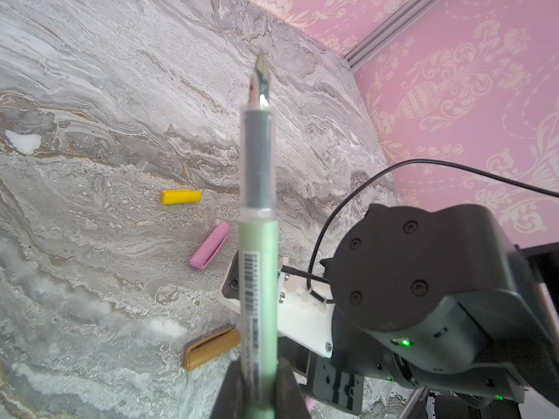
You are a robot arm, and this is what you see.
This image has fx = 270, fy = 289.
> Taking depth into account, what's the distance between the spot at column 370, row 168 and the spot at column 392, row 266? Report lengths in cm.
approximately 55.8 cm
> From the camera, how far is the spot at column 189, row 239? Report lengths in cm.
approximately 27.1 cm
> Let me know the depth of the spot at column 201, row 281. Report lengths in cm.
approximately 26.6 cm
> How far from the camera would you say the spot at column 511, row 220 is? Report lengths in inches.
approximately 25.3 in
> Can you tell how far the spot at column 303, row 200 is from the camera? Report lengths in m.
approximately 0.428 m
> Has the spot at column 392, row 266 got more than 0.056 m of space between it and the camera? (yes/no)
yes
